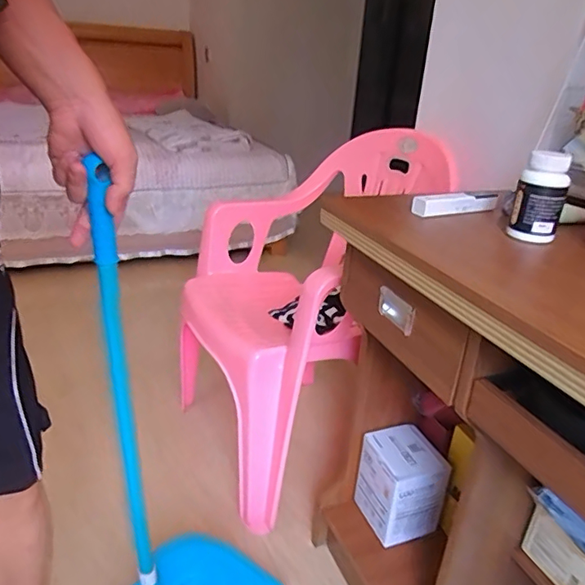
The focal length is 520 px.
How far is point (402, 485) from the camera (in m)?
0.94
